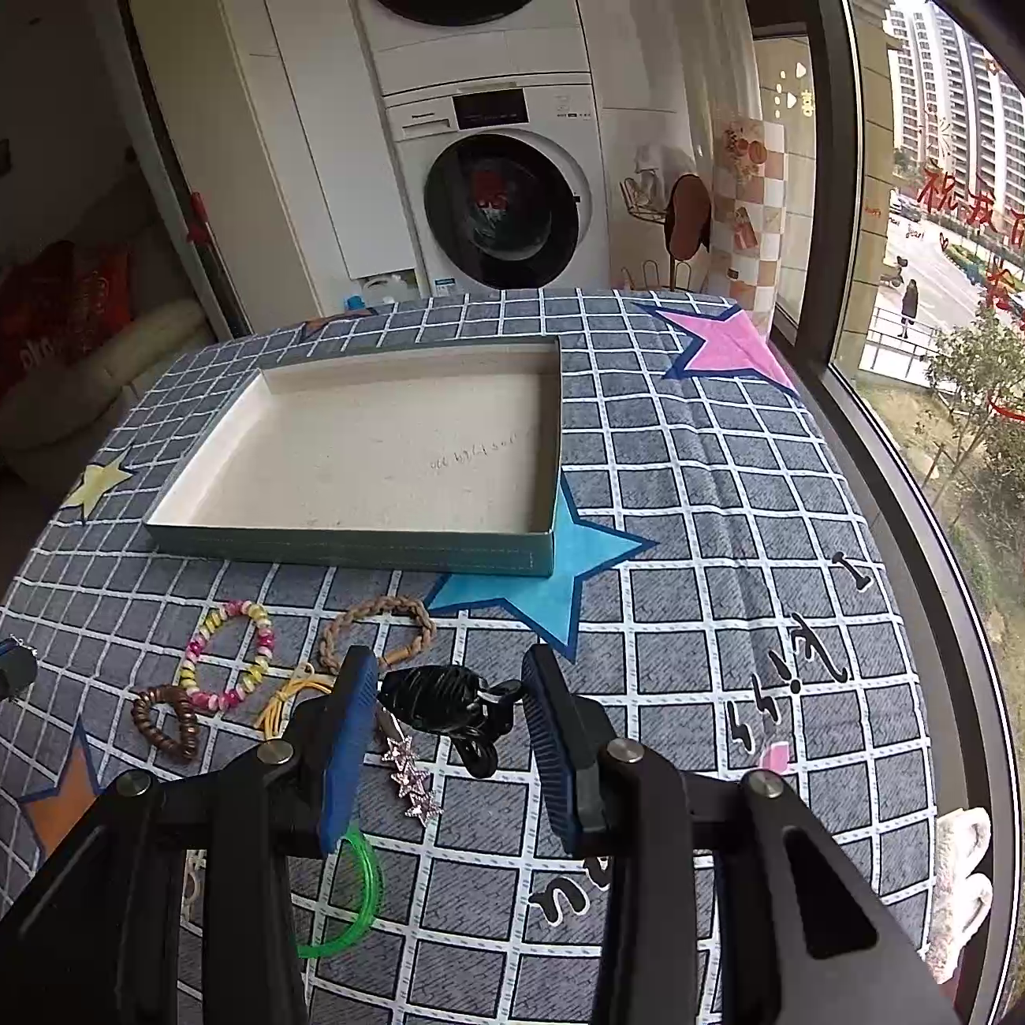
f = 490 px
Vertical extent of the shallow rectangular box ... 3.6 cm
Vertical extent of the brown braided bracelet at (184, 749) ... 1.8 cm
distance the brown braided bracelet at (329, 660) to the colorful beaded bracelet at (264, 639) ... 4.7 cm
